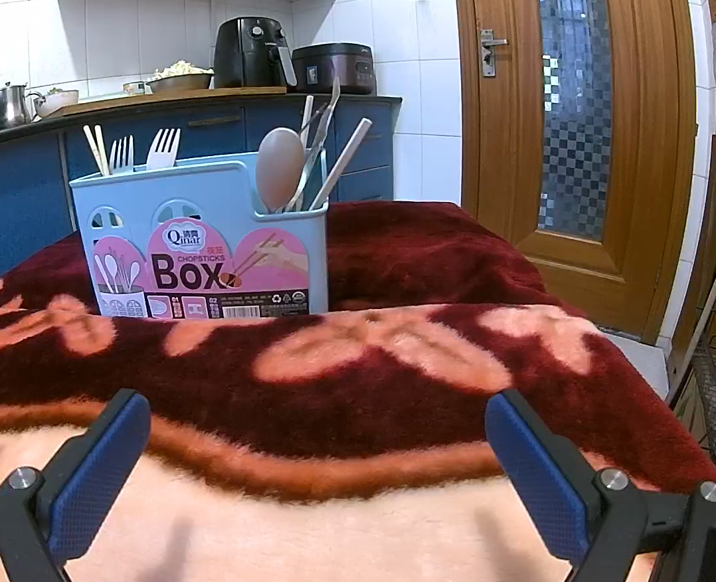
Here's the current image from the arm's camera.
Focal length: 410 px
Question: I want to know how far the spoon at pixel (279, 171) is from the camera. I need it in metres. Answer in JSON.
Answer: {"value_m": 0.222}

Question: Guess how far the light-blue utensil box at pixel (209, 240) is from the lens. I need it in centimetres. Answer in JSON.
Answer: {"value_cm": 25.2}

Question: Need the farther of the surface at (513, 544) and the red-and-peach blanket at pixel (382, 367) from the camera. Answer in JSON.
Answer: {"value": "red-and-peach blanket at pixel (382, 367)"}

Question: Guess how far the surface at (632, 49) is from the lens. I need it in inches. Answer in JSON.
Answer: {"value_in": 37.0}

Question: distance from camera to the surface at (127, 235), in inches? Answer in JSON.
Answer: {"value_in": 9.8}

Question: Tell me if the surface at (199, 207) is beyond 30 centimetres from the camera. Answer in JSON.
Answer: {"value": false}

